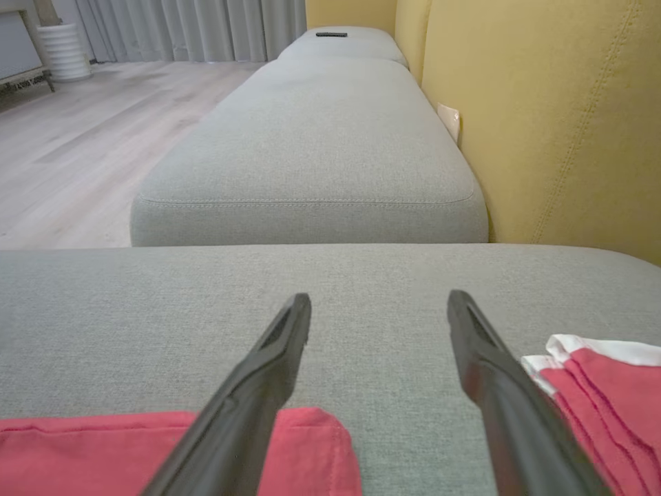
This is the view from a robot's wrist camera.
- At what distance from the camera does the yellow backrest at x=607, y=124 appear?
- The camera is 342 mm from the yellow backrest at x=607, y=124.
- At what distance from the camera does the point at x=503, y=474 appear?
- The camera is 61 mm from the point at x=503, y=474.
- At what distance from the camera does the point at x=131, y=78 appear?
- The camera is 2845 mm from the point at x=131, y=78.
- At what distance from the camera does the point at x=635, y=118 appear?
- The camera is 328 mm from the point at x=635, y=118.
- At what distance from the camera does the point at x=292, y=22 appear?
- The camera is 3151 mm from the point at x=292, y=22.
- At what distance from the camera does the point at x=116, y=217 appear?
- The camera is 1153 mm from the point at x=116, y=217.
